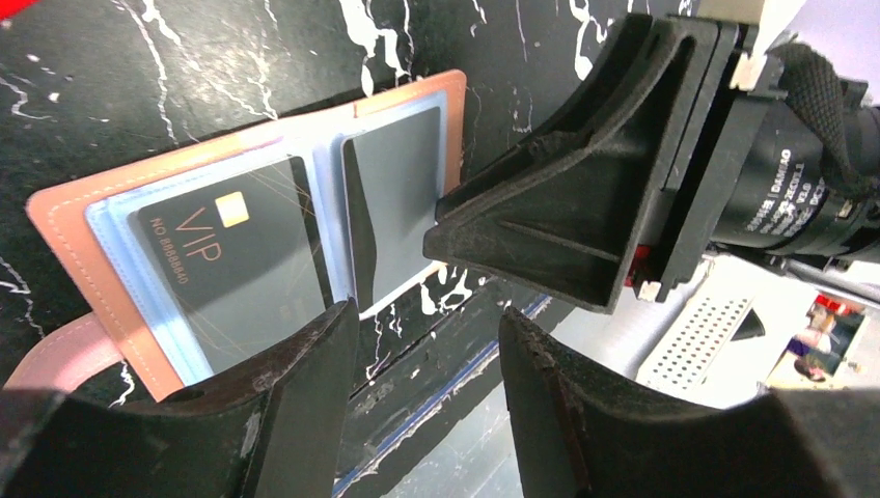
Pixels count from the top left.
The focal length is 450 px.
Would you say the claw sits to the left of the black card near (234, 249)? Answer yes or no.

no

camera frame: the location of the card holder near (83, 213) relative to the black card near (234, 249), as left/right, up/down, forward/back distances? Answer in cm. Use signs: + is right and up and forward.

-2.9, 1.0, -3.0

